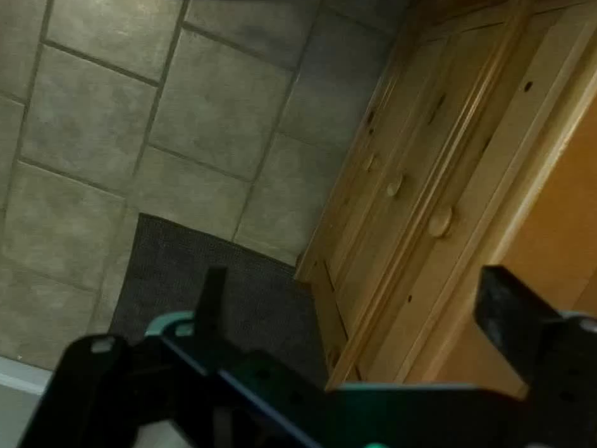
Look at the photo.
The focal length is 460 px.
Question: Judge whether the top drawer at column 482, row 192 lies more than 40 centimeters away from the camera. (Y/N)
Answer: Y.

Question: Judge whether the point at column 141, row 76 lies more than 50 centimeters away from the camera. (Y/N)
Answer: Y.

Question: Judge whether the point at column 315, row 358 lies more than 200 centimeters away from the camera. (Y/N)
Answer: N.

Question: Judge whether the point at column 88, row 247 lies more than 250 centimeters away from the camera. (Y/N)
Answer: N.

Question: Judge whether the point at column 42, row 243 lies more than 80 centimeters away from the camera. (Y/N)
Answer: Y.

